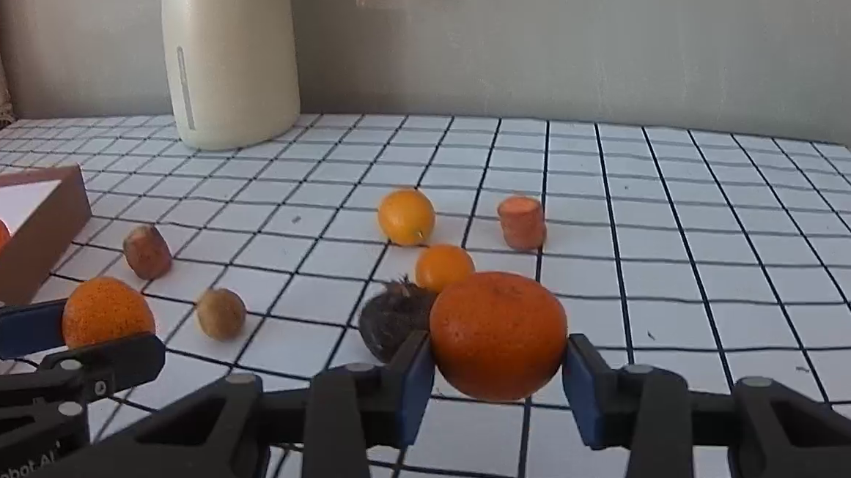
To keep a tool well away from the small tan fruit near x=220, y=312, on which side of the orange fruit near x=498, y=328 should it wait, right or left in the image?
right
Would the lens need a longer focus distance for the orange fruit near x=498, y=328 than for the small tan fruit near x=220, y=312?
no
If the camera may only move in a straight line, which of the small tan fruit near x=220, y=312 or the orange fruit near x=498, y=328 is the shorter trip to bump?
the orange fruit
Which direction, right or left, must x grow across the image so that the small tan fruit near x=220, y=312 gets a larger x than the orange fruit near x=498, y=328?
left
